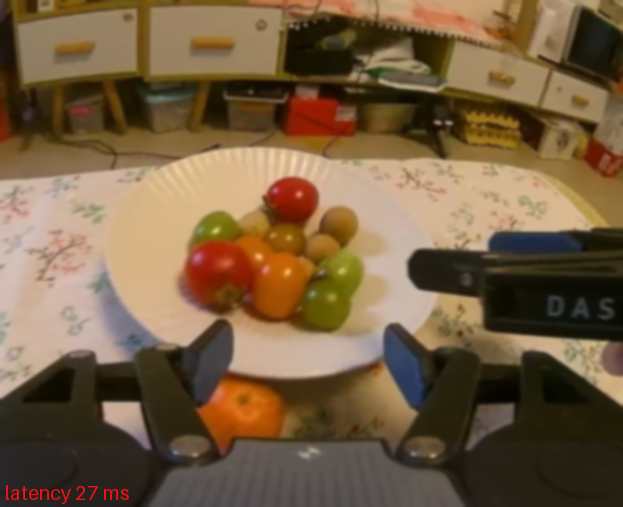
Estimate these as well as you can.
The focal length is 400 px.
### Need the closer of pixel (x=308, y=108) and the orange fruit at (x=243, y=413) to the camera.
The orange fruit at (x=243, y=413).

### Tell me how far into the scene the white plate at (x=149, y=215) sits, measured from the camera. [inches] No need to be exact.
10 inches.

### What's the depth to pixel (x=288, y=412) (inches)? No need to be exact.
8 inches.

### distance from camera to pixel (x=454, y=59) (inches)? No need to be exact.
44 inches.

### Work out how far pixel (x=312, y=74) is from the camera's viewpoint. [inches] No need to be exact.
42 inches.

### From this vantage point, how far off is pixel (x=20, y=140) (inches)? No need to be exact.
39 inches.

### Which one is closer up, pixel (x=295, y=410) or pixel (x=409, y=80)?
Pixel (x=295, y=410).

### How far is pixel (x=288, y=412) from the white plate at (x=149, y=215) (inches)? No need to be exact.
6 inches.

